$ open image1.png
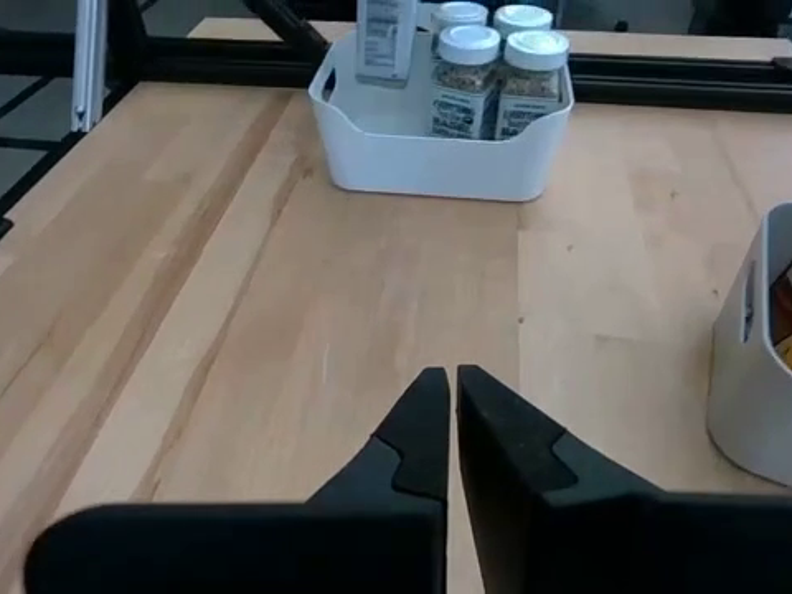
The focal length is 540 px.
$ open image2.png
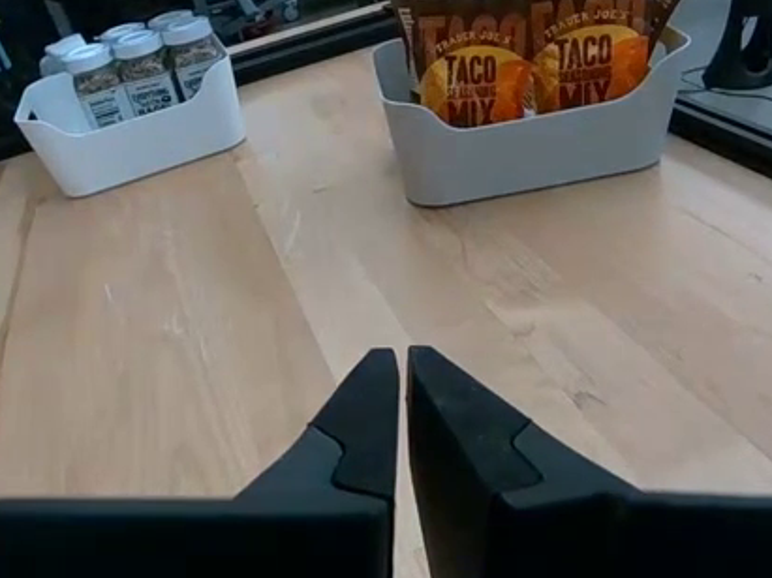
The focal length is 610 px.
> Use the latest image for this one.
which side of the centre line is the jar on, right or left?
Left
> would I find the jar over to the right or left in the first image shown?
Right
